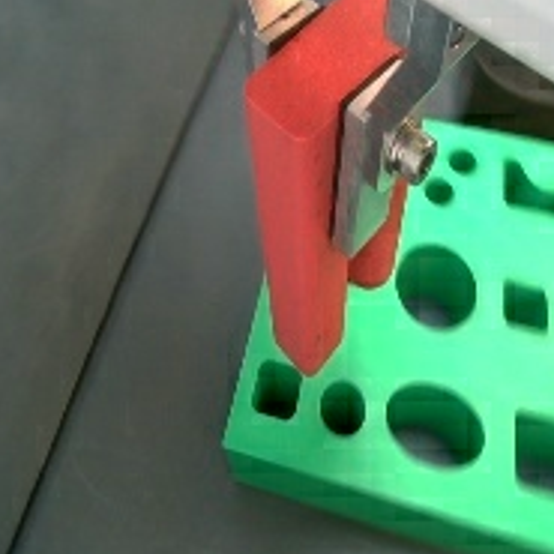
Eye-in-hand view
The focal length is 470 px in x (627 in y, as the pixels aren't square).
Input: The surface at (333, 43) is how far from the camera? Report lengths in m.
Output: I'd say 0.127 m.
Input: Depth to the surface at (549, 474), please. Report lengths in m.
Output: Looks like 0.291 m.
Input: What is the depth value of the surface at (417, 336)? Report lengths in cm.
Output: Roughly 29.1 cm.
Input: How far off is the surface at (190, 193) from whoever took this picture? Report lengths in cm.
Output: 41.9 cm, roughly.
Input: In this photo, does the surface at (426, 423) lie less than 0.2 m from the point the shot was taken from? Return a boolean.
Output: false
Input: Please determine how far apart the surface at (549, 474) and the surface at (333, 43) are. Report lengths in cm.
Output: They're about 26.9 cm apart.
